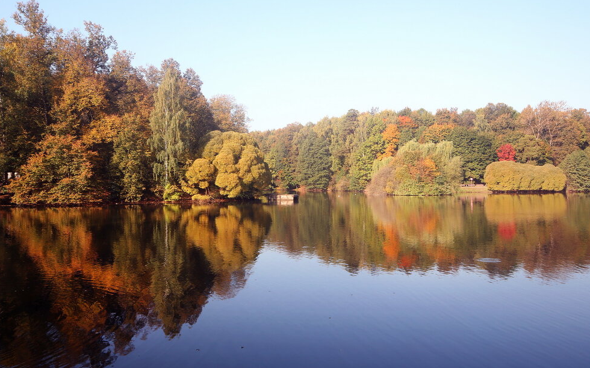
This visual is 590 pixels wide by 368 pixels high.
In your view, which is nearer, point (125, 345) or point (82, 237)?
point (125, 345)

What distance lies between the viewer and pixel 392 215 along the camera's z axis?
33373mm

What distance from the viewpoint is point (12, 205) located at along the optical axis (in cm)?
3988

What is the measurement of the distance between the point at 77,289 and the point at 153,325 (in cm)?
406

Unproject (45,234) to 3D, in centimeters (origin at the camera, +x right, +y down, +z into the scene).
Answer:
(-1308, 269, 2198)

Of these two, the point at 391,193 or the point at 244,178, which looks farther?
the point at 391,193

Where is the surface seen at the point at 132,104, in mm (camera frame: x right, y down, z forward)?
(-19954, -9666, 51765)

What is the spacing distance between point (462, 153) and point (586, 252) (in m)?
54.4

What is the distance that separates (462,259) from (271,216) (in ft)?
65.3

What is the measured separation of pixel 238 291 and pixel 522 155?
69.8m

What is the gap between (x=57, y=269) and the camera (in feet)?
46.7

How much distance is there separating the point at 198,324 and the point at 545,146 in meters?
76.1

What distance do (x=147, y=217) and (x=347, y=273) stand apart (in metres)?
21.6

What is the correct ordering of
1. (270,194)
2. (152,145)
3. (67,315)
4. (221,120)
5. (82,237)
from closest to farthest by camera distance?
(67,315) < (82,237) < (152,145) < (270,194) < (221,120)

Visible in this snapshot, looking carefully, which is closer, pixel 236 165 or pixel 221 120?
pixel 236 165

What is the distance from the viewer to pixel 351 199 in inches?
2253

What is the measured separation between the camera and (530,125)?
74.6 metres

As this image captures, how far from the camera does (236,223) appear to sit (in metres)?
28.8

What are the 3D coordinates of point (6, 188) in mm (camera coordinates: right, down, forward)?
(-26594, 455, 38872)

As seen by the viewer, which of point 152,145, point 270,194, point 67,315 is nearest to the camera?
point 67,315

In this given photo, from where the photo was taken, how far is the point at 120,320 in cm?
949

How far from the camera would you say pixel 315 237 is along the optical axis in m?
22.6

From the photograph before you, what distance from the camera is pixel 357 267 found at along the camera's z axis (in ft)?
49.2
